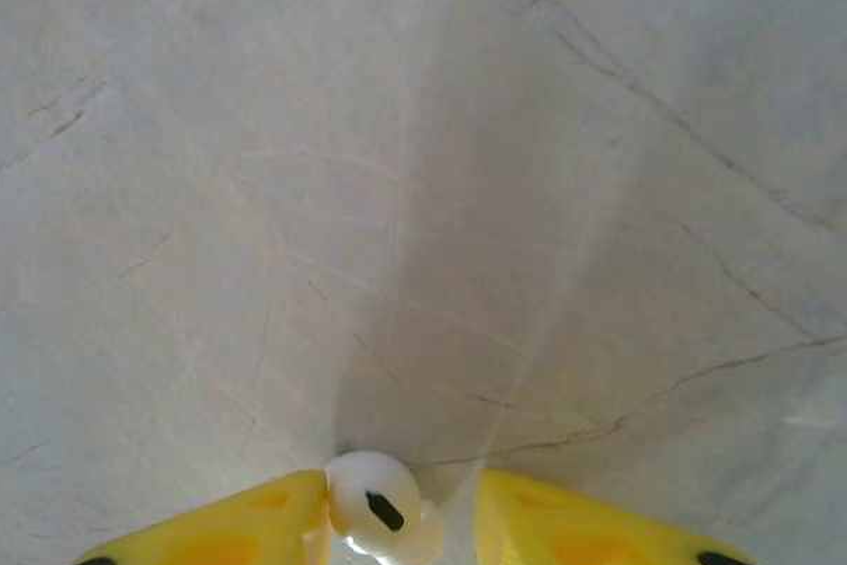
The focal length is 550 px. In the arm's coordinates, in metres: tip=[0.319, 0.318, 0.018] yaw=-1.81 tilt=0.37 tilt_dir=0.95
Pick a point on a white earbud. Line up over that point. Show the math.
White earbud: at (380, 513)
Spot straight below the gripper: (400, 498)
Offset right in the image ≈ -0.002 m
Offset up in the image ≈ 0.000 m
Image right, in the arm's axes = (cos(yaw), sin(yaw)) = (cos(-1.81), sin(-1.81)) = (-0.237, -0.972)
Image up, in the arm's axes = (-sin(yaw), cos(yaw)) = (0.972, -0.237)
Move = offset right · image right + offset up · image up = -0.002 · (-0.237, -0.972) + 0.000 · (0.972, -0.237) = (0.000, 0.002) m
New position = tip + move = (0.319, 0.318) + (0.000, 0.002) = (0.319, 0.320) m
Distance to move = √(0.000² + 0.002²) = 0.002 m
Lined up to begin with (within 0.02 m)? 0.002 < 0.02, so yes
